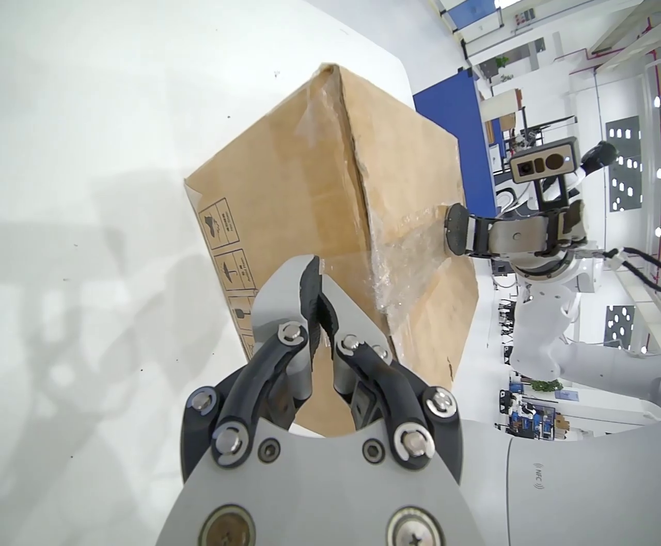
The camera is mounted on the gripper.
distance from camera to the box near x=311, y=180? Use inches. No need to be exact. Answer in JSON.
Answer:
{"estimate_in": 5}
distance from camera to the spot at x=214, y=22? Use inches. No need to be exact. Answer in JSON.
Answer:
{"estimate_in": 9}
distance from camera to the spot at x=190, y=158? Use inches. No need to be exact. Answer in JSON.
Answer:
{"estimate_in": 8}
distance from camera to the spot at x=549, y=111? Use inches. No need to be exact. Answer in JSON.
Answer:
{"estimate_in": 203}
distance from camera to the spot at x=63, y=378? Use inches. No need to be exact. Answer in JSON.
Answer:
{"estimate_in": 6}
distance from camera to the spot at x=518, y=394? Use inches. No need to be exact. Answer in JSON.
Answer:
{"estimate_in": 235}
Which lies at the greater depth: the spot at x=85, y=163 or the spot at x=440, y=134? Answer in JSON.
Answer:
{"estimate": "spot at x=440, y=134"}
